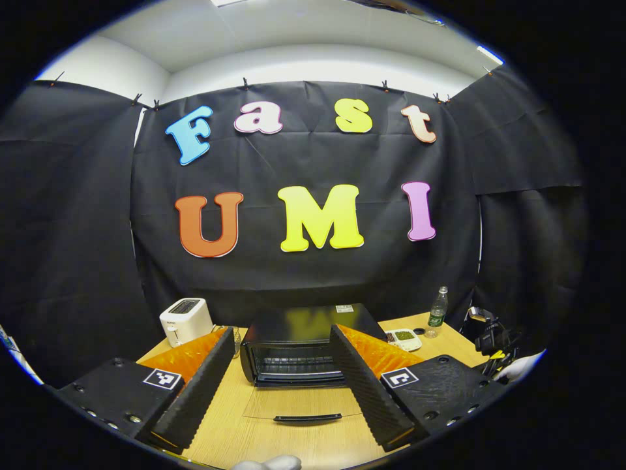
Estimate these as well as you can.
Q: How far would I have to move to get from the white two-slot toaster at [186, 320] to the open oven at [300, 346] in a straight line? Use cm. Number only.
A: 35.5
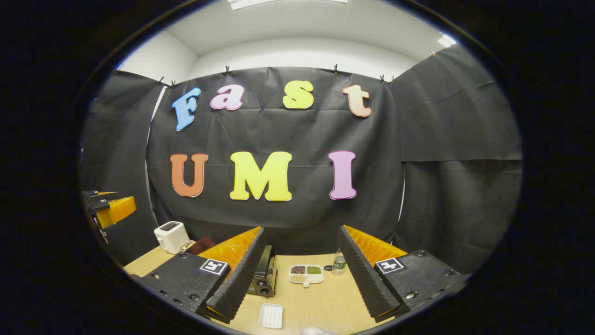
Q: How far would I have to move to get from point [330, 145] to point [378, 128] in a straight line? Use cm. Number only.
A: 33.6
